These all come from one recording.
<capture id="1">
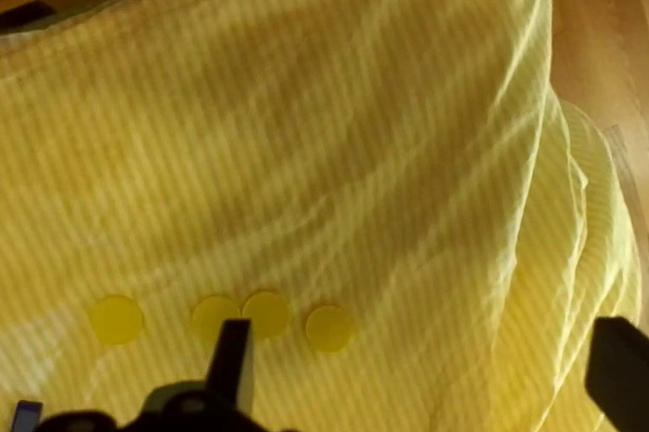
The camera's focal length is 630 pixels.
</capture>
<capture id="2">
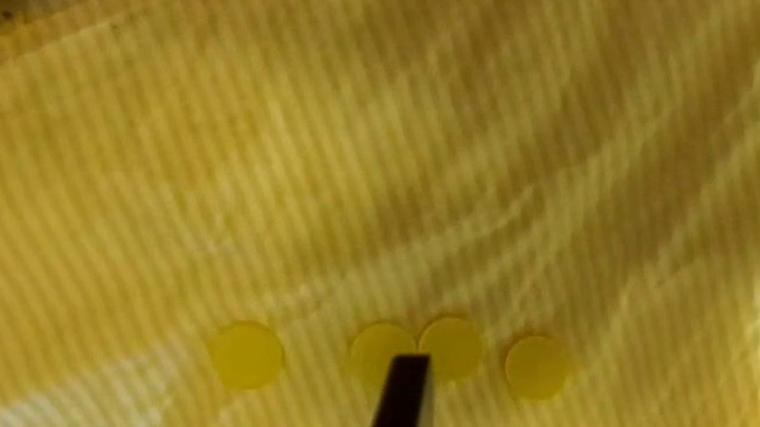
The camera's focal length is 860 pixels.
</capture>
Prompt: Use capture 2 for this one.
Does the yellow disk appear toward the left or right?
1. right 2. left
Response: 2

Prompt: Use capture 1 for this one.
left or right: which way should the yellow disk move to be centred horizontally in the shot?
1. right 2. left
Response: 1

